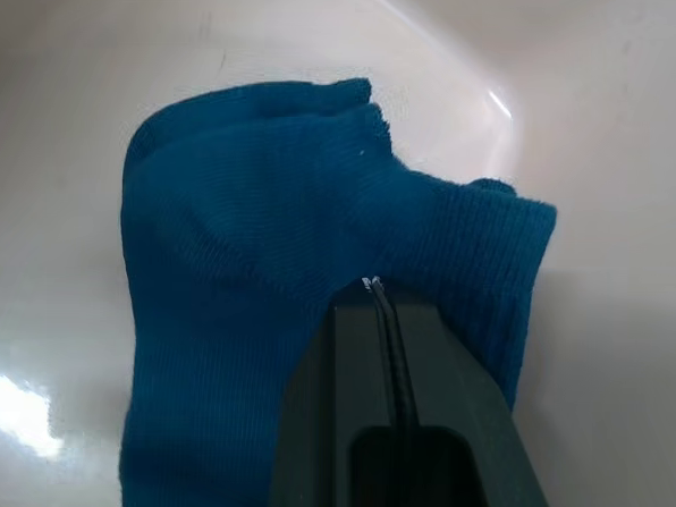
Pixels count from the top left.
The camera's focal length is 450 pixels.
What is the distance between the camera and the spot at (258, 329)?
10.3 cm
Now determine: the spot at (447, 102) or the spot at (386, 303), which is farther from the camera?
The spot at (447, 102)
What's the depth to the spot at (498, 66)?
18.1 cm
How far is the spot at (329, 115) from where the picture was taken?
13.1 cm
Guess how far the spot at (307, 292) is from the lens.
10.3 cm
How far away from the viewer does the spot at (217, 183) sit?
10.8 cm
